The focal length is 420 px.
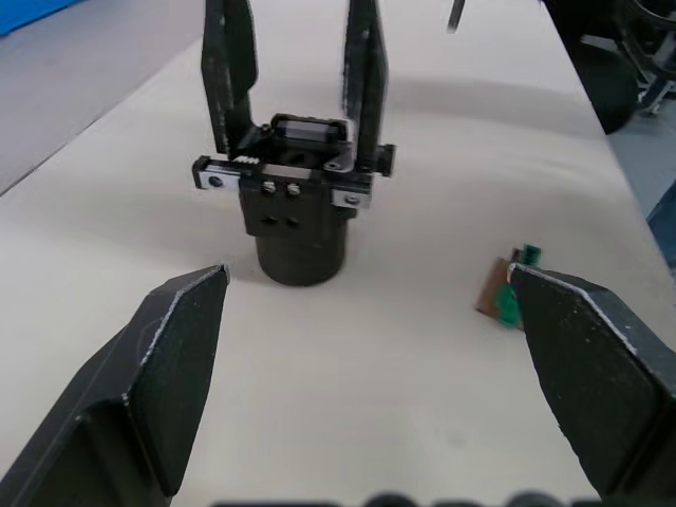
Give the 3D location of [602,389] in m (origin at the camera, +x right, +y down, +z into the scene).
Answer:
(0.044, 0.023, 0.067)

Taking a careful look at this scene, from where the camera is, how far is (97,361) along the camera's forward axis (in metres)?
0.06

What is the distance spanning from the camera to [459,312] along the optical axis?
0.634ft

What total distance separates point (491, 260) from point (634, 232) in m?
0.09

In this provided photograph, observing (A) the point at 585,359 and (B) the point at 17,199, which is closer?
(A) the point at 585,359

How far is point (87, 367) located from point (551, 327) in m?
0.08

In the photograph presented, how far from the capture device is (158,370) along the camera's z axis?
0.208ft

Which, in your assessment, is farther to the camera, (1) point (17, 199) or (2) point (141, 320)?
(1) point (17, 199)

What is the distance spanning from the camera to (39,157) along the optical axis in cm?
28.4

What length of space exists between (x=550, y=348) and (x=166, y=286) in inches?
2.99

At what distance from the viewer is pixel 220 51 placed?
0.14 m

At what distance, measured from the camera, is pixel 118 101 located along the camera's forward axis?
0.34m

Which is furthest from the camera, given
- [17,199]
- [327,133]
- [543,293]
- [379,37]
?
[17,199]

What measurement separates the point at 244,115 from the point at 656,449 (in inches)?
6.64

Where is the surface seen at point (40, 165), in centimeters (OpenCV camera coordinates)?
(-20.1, -5.8, 27.8)

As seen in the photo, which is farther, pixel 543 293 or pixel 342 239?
pixel 342 239

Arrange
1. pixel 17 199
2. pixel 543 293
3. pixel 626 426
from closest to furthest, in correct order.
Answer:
pixel 626 426 < pixel 543 293 < pixel 17 199

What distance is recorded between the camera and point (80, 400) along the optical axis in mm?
56

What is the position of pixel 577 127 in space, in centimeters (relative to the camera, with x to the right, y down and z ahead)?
(18.5, -9.6, 31.6)

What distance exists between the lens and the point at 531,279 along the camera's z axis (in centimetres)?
9.2

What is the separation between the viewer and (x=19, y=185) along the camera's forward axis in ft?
0.86

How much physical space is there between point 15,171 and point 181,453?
0.29 meters

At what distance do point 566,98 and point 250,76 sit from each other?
0.30 metres
